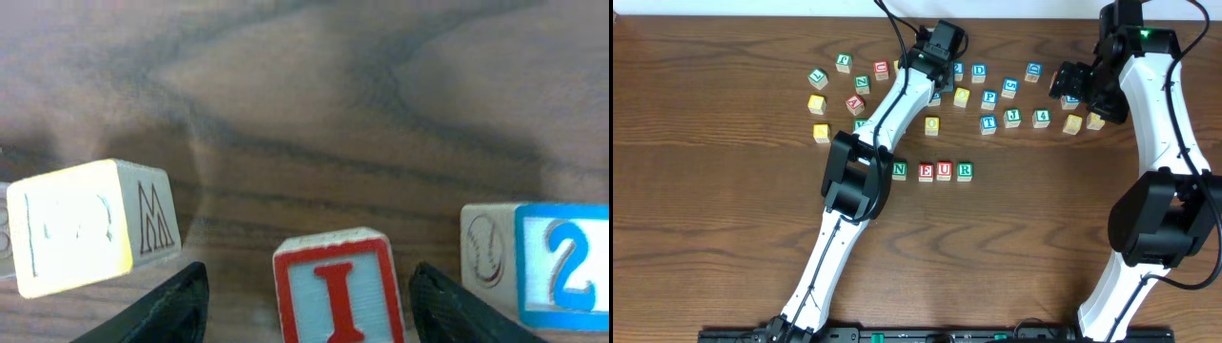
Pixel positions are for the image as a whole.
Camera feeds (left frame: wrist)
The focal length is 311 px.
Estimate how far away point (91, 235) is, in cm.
7.8
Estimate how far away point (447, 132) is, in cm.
11.1
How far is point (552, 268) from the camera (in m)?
0.076
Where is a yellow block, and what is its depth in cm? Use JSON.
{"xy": [81, 224], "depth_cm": 7.9}
